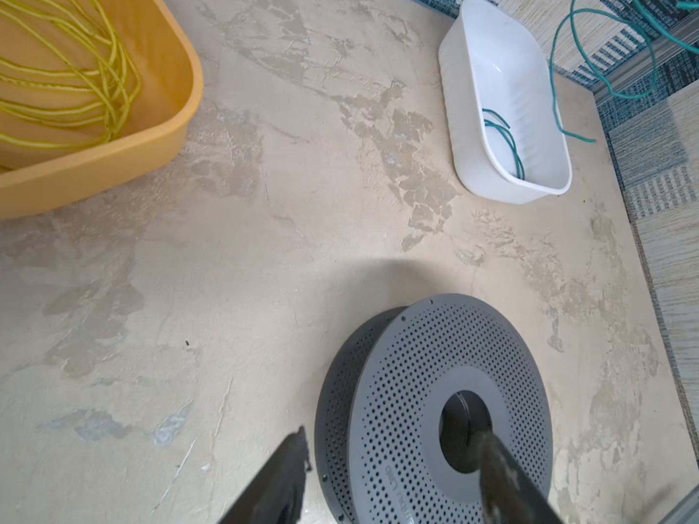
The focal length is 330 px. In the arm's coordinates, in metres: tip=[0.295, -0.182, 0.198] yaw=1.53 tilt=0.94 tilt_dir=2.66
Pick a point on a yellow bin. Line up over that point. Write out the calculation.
Yellow bin: pixel (34, 188)
Where the gripper would land: (262, 421)
Error right in the image ≈ -0.138 m
Error up in the image ≈ 0.111 m
Image right, in the arm's axes = (cos(yaw), sin(yaw)) = (cos(1.53), sin(1.53)) = (0.041, 0.999)
Image up, in the arm's axes = (-sin(yaw), cos(yaw)) = (-0.999, 0.041)
Move = error right × image right + error up × image up = -0.138 × (0.041, 0.999) + 0.111 × (-0.999, 0.041) = (-0.117, -0.133) m
New position = tip + move = (0.295, -0.182) + (-0.117, -0.133) = (0.178, -0.315) m
Length of the move = √((-0.117)² + (-0.133)²) = 0.177 m
Lined up before the move (within 0.02 m)? 0.177 ≥ 0.02, so no
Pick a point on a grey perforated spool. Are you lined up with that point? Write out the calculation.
Grey perforated spool: pixel (449, 348)
Where the gripper would land: (262, 421)
Error right in the image ≈ 0.122 m
Error up in the image ≈ 0.048 m
Image right, in the arm's axes = (cos(yaw), sin(yaw)) = (cos(1.53), sin(1.53)) = (0.041, 0.999)
Image up, in the arm's axes = (-sin(yaw), cos(yaw)) = (-0.999, 0.041)
Move = error right × image right + error up × image up = 0.122 × (0.041, 0.999) + 0.048 × (-0.999, 0.041) = (-0.043, 0.124) m
New position = tip + move = (0.295, -0.182) + (-0.043, 0.124) = (0.252, -0.058) m
Length of the move = √((-0.043)² + 0.124²) = 0.131 m
Lined up (within 0.02 m)? 0.131 ≥ 0.02, so no
